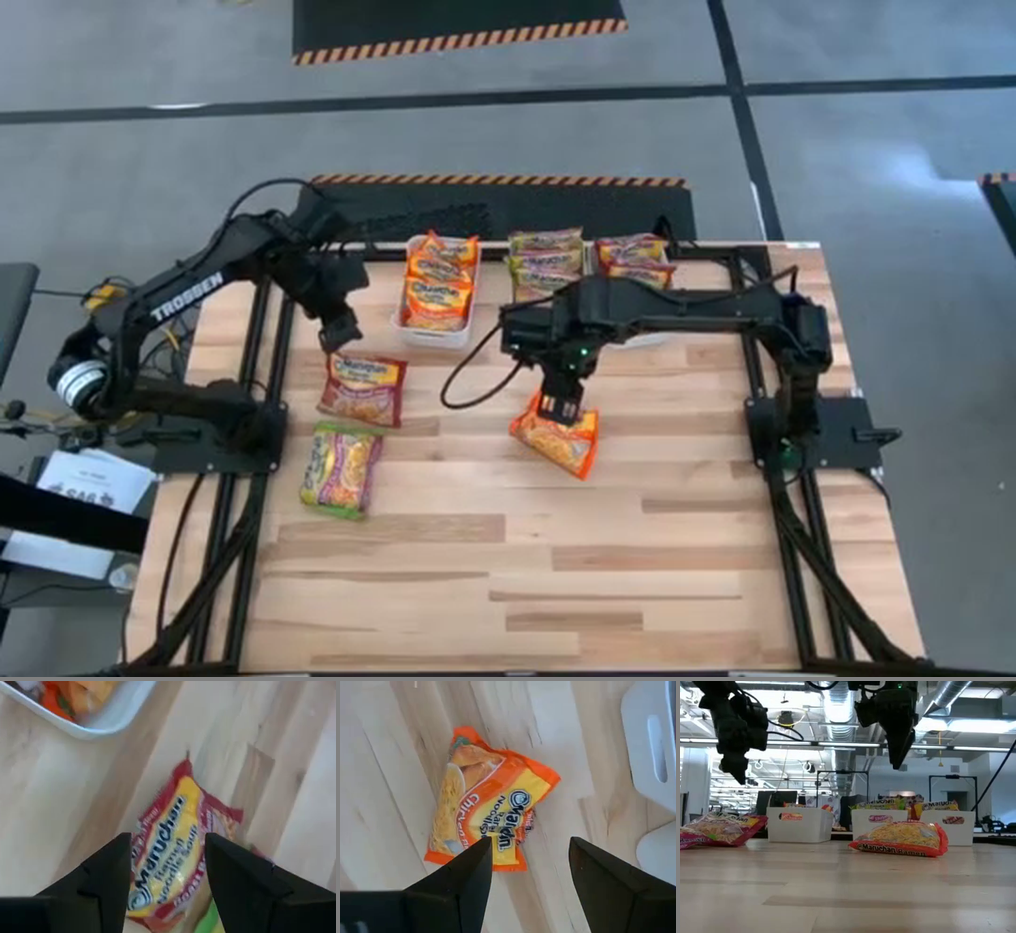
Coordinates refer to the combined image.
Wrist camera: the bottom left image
side-to-side offset of the red packet seen at (171, 857) from fingertips Answer: right 1.1 cm
How far past the fingertips, in the pointing direction, is the red packet seen at (171, 857)? Answer: about 7.8 cm
Vertically, in the tool's frame, how far is it from the tool tip's line to the red packet seen at (171, 857)? Answer: down 5.5 cm
